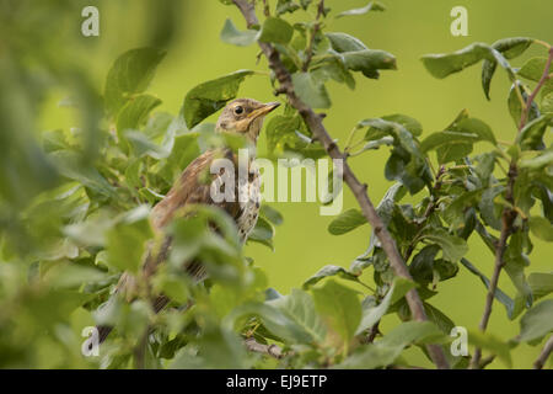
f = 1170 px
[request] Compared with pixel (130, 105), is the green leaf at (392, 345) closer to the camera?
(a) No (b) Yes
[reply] (b) Yes
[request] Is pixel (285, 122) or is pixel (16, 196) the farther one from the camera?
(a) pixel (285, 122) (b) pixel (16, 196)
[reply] (a) pixel (285, 122)
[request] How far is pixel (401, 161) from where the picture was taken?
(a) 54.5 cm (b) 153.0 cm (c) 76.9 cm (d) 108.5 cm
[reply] (d) 108.5 cm
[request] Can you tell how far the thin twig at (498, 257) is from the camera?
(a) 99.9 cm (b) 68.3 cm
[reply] (a) 99.9 cm
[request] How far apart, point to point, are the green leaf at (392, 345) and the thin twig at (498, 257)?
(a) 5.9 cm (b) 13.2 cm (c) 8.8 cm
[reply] (b) 13.2 cm
